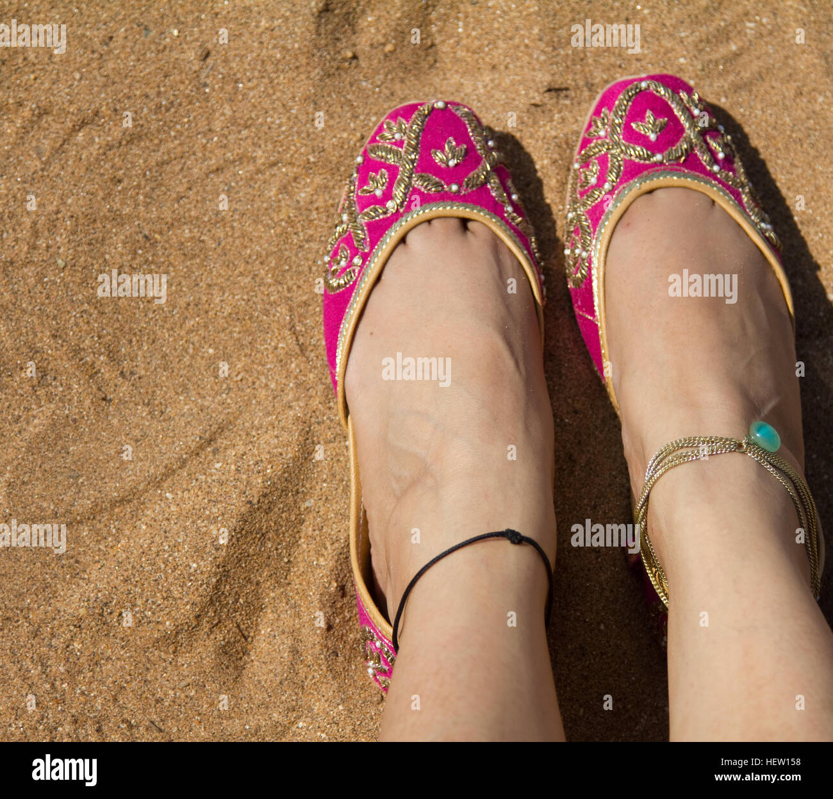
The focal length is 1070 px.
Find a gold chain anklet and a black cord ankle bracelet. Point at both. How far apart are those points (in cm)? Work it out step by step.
Gold chain anklet: at (719, 445), depth ≈ 38.6 cm
Black cord ankle bracelet: at (471, 541), depth ≈ 37.4 cm
Offset across the image ≈ 9.6 cm
Depth offset = 38.6 − 37.4 = 1.2 cm
Distance = √(offset across the image² + depth offset²) = √(9.6² + 1.2²) = 9.7 cm
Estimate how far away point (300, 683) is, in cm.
43.1
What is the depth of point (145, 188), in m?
0.452
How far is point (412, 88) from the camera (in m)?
0.463
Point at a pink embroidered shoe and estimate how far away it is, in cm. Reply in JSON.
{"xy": [365, 241], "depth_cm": 44.5}
